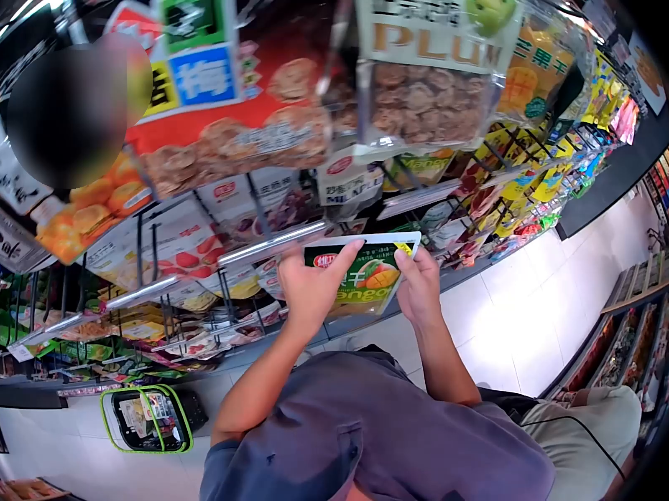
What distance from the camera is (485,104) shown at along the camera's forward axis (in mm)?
189

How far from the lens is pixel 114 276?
0.374 meters

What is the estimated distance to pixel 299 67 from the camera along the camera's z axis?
0.399ft

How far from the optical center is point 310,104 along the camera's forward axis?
157 mm

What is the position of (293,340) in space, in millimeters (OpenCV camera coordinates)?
(-52, 118, 318)

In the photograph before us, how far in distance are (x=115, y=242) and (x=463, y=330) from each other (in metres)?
1.942

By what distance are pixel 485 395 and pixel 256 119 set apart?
126.4 centimetres

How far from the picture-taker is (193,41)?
82 mm

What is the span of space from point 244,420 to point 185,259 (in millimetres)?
277

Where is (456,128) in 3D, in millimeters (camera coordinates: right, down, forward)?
(116, -112, 202)

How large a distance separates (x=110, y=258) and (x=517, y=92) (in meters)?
0.691

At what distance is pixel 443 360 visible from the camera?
362 mm

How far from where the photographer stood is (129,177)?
0.147 meters

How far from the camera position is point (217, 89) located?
0.113 metres

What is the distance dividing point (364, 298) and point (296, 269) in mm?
154

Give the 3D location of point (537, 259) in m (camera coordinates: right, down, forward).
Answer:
(1.728, 0.072, 1.668)

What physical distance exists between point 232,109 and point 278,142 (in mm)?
43

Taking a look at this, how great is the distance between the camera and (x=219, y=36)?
0.279 ft
